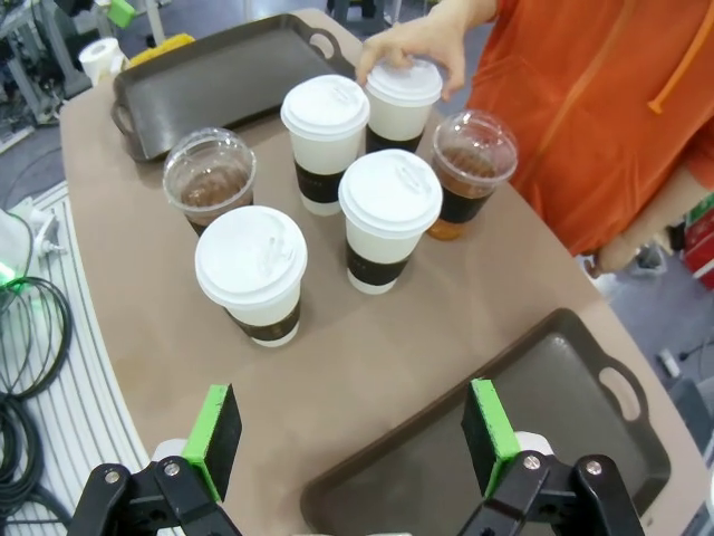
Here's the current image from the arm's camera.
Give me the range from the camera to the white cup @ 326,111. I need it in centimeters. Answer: 38 cm.
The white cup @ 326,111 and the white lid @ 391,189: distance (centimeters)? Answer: 11 cm.
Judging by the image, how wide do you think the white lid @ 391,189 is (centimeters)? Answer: 9 cm.
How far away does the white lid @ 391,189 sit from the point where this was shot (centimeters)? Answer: 34 cm.
